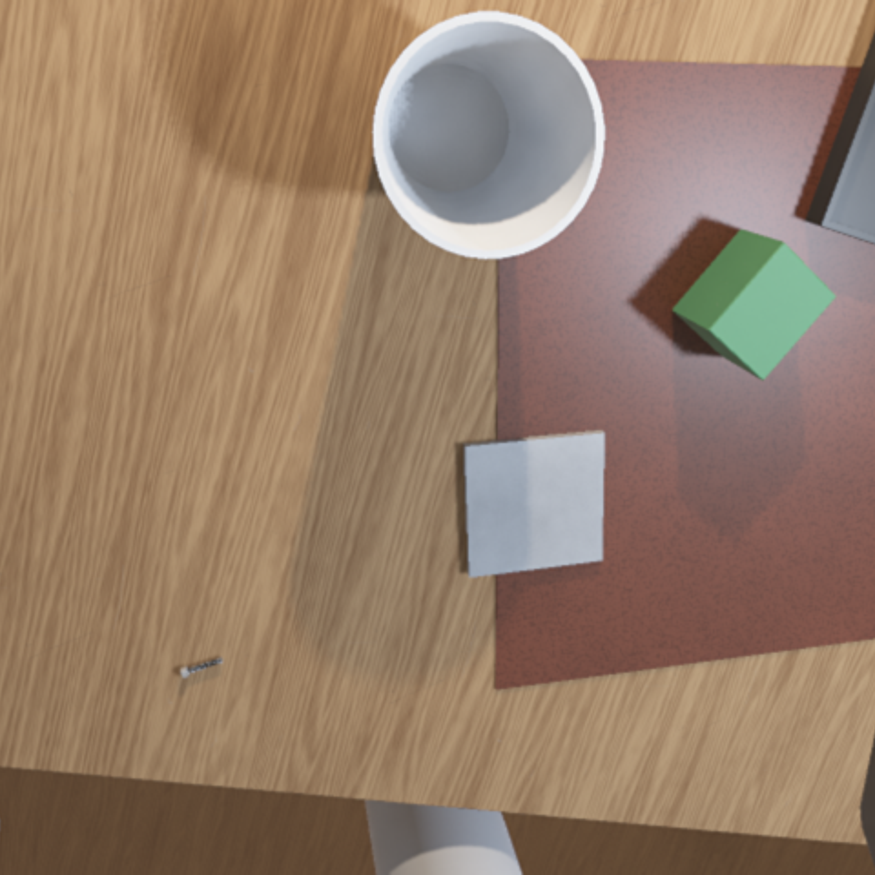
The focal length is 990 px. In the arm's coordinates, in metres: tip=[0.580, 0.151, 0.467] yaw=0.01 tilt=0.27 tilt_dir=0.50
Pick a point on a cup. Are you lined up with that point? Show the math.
Cup: at (489, 135)
Where the gripper would land: (294, 241)
Offset right in the image ≈ 0.091 m
Offset up in the image ≈ 0.045 m
Image right, in the arm's axes = (cos(yaw), sin(yaw)) = (cos(0.01), sin(0.01)) = (1.000, 0.010)
Image up, in the arm's axes = (-sin(yaw), cos(yaw)) = (-0.010, 1.000)
Move = offset right · image right + offset up · image up = 0.091 · (1.000, 0.010) + 0.045 · (-0.010, 1.000) = (0.091, 0.046) m
Goal = tip + move = (0.580, 0.151) + (0.091, 0.046) = (0.671, 0.197) m
Length of the move = √(0.091² + 0.046²) = 0.102 m
Lined up (within 0.02 m)? 0.102 ≥ 0.02, so no
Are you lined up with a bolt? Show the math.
Bolt: at (197, 668)
Where the gripper would land: (294, 241)
Offset right in the image ≈ -0.066 m
Offset up in the image ≈ -0.211 m
Image right, in the arm's axes = (cos(yaw), sin(yaw)) = (cos(0.01), sin(0.01)) = (1.000, 0.010)
Image up, in the arm's axes = (-sin(yaw), cos(yaw)) = (-0.010, 1.000)
Move = offset right · image right + offset up · image up = -0.066 · (1.000, 0.010) + (-0.211) · (-0.010, 1.000) = (-0.064, -0.212) m
Goal = tip + move = (0.580, 0.151) + (-0.064, -0.212) = (0.516, -0.061) m
Length of the move = √((-0.064)² + (-0.212)²) = 0.221 m
Lined up (within 0.02 m)? 0.221 ≥ 0.02, so no
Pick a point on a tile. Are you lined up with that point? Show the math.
Tile: at (533, 502)
Where the gripper would land: (294, 241)
Offset right in the image ≈ 0.111 m
Offset up in the image ≈ -0.139 m
Image right, in the arm's axes = (cos(yaw), sin(yaw)) = (cos(0.01), sin(0.01)) = (1.000, 0.010)
Image up, in the arm's axes = (-sin(yaw), cos(yaw)) = (-0.010, 1.000)
Move = offset right · image right + offset up · image up = 0.111 · (1.000, 0.010) + (-0.139) · (-0.010, 1.000) = (0.112, -0.138) m
Goal = tip + move = (0.580, 0.151) + (0.112, -0.138) = (0.692, 0.013) m
Length of the move = √(0.112² + (-0.138)²) = 0.178 m
Lined up (within 0.02 m)? 0.178 ≥ 0.02, so no
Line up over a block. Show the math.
Block: at (755, 301)
Where the gripper would land: (294, 241)
Offset right in the image ≈ 0.209 m
Offset up in the image ≈ -0.031 m
Image right, in the arm's axes = (cos(yaw), sin(yaw)) = (cos(0.01), sin(0.01)) = (1.000, 0.010)
Image up, in the arm's axes = (-sin(yaw), cos(yaw)) = (-0.010, 1.000)
Move = offset right · image right + offset up · image up = 0.209 · (1.000, 0.010) + (-0.031) · (-0.010, 1.000) = (0.209, -0.029) m
Goal = tip + move = (0.580, 0.151) + (0.209, -0.029) = (0.789, 0.122) m
Length of the move = √(0.209² + (-0.029)²) = 0.211 m
Lined up before the move (within 0.02 m)? 0.211 ≥ 0.02, so no
